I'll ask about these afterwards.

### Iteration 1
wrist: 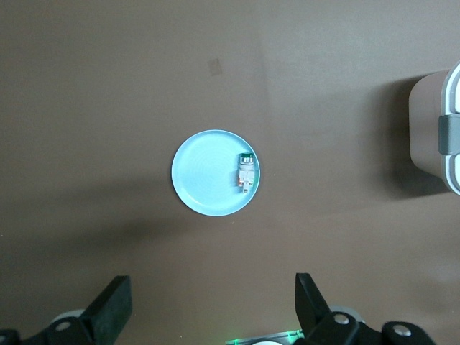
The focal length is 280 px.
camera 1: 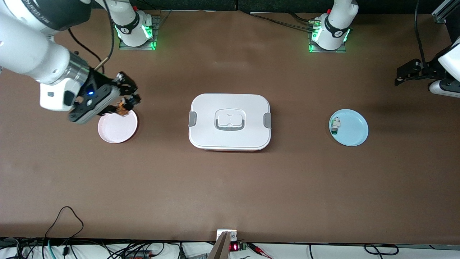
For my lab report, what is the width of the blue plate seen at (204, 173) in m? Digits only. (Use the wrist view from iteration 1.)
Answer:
0.188

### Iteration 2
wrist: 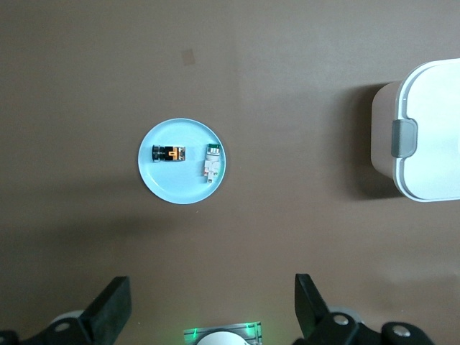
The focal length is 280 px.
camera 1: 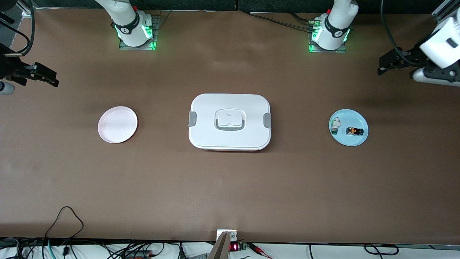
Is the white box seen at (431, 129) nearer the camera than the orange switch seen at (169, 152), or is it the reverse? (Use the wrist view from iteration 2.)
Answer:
white box
